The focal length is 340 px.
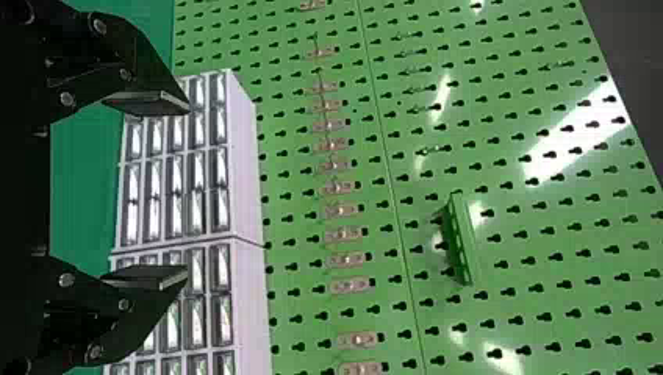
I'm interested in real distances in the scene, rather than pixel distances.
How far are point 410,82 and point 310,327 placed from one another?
0.565 m

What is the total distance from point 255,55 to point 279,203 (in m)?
0.394

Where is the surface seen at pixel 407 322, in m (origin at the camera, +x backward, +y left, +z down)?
(-0.622, -0.137, 0.244)

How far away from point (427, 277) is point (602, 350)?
30.9 cm

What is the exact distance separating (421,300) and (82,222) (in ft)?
1.936

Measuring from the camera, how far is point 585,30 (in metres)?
0.743

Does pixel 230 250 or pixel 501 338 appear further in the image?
pixel 501 338

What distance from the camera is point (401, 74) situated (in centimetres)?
77.9

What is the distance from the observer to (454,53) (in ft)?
2.523

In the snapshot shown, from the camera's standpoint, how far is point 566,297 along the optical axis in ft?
1.965

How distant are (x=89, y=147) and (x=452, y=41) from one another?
772mm

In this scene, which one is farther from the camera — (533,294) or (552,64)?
(552,64)

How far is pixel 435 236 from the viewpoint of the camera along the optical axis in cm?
65.9

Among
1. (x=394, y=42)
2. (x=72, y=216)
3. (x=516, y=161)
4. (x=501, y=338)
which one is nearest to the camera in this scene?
(x=72, y=216)

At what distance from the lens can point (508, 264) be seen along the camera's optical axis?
627mm

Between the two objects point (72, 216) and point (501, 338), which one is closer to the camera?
point (72, 216)

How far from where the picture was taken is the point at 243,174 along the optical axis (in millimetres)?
643

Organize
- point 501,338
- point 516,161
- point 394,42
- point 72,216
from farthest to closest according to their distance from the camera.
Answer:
point 394,42, point 516,161, point 501,338, point 72,216

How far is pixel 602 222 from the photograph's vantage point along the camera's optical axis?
639mm

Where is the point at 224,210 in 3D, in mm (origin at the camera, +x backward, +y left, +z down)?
(-562, 180, 32)

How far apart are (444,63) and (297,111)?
1.159 ft

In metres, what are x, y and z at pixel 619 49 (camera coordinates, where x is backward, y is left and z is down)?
(-1.337, -1.149, -0.568)

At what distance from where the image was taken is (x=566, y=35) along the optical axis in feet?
2.445
